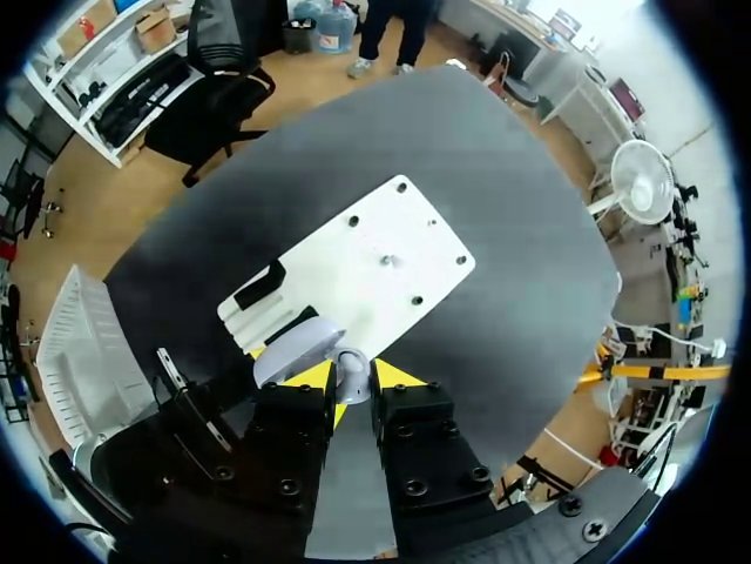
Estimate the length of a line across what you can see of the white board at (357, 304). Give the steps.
Physical span ≈ 15.9 cm
Opposite edges: (307, 236), (388, 345)
Span in pixels = sqrt((388 - 307)^2 + (345 - 236)^2) = 136 px
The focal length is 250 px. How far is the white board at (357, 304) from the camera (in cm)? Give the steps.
Depth = focal length * physical span / span in pixels = 250 * 15.9 / 136 = 29.2 cm
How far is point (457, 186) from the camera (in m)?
0.33
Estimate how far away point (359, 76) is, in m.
1.30
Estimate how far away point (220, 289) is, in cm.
27.4
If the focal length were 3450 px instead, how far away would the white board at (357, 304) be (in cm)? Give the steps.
Depth = focal length * physical span / span in pixels = 3450 * 15.9 / 136 = 403.3 cm
